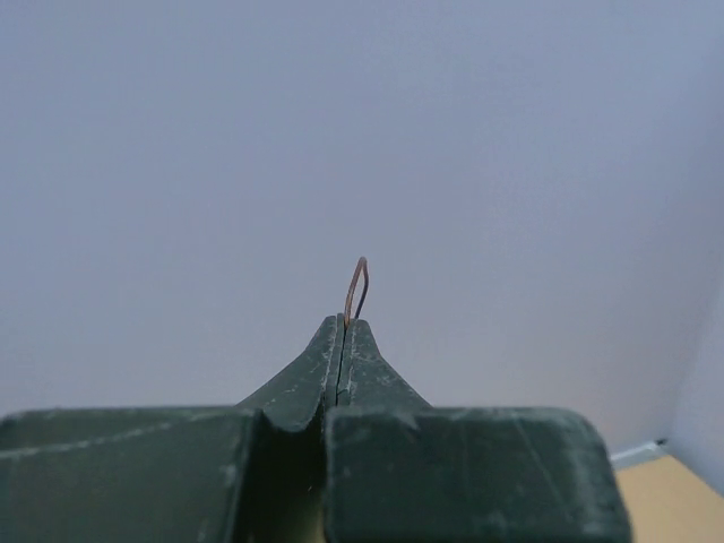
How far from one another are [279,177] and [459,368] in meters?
0.38

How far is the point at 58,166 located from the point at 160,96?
112 millimetres

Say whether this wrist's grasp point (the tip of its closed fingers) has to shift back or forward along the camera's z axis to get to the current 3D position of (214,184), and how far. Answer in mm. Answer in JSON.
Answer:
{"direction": "forward", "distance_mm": 289}

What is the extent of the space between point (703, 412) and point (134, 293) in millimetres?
940

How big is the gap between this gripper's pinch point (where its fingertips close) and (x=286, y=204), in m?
0.34

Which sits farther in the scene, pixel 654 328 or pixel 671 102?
pixel 654 328

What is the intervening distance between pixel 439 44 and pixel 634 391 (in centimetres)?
68.6

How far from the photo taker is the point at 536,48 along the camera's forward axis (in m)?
0.47

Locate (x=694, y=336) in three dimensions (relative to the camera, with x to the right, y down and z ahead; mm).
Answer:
(566, 101, 754)

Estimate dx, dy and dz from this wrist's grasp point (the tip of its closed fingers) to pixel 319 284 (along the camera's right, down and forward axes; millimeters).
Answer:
(-47, -9, 370)

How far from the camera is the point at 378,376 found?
0.09 m

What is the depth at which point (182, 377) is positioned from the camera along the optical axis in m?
0.53

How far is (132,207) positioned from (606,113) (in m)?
0.54

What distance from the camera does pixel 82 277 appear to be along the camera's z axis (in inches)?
17.47

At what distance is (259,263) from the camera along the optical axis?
0.49 metres

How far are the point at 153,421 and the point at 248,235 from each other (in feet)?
1.49

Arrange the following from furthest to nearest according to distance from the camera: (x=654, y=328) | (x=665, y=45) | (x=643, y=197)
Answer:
(x=654, y=328) → (x=643, y=197) → (x=665, y=45)

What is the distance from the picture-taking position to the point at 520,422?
33 mm

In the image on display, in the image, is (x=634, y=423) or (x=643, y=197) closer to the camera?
(x=643, y=197)

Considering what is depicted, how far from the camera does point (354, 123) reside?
1.473ft

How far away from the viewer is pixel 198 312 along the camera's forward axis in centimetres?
49.5

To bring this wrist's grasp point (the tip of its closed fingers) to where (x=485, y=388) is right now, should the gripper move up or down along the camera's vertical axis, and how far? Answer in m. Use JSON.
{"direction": "down", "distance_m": 0.153}

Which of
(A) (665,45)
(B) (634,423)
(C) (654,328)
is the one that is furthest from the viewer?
(B) (634,423)

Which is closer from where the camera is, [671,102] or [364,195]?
[364,195]

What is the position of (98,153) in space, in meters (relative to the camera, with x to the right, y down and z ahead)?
(-0.243, -0.114, 0.399)

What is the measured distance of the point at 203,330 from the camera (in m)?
0.51

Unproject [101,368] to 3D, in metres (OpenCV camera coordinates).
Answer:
(-0.297, 0.102, 0.494)
